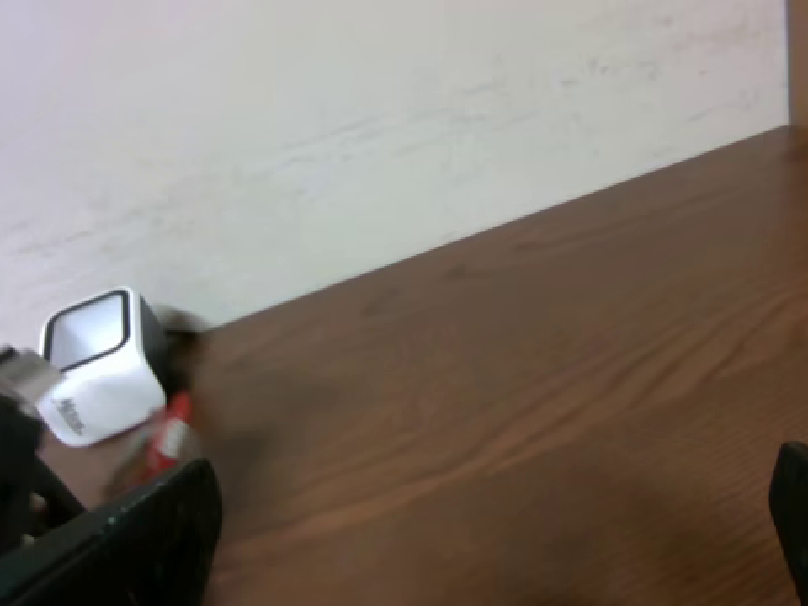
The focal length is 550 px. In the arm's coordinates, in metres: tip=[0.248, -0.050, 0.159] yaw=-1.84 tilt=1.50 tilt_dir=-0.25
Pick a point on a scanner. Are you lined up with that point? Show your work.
Scanner: pixel (98, 371)
Where the gripper would land if lowered vertically: below the picture
Error right in the picture ≈ -0.343 m
Error up in the picture ≈ 0.278 m
Picture right, in the arm's axes = (cos(yaw), sin(yaw)) = (cos(-1.84), sin(-1.84)) = (-0.266, -0.964)
Picture up, in the arm's axes = (-sin(yaw), cos(yaw)) = (0.964, -0.266)
Move = error right × picture right + error up × picture up = -0.343 × (-0.266, -0.964) + 0.278 × (0.964, -0.266) = (0.359, 0.257) m
Target = tip + move = (0.248, -0.050) + (0.359, 0.257) = (0.607, 0.207) m
Length of the move = √(0.359² + 0.257²) = 0.442 m
Lined up (within 0.02 m)? 0.442 ≥ 0.02, so no
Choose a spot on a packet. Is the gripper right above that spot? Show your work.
Packet: pixel (167, 433)
Where the gripper would land if lowered vertically: below the picture
Error right in the picture ≈ -0.304 m
Error up in the picture ≈ 0.257 m
Picture right, in the arm's axes = (cos(yaw), sin(yaw)) = (cos(-1.84), sin(-1.84)) = (-0.266, -0.964)
Picture up, in the arm's axes = (-sin(yaw), cos(yaw)) = (0.964, -0.266)
Move = error right × picture right + error up × picture up = -0.304 × (-0.266, -0.964) + 0.257 × (0.964, -0.266) = (0.329, 0.225) m
Target = tip + move = (0.248, -0.050) + (0.329, 0.225) = (0.577, 0.175) m
Length of the move = √(0.329² + 0.225²) = 0.399 m
Lined up (within 0.02 m)? 0.399 ≥ 0.02, so no
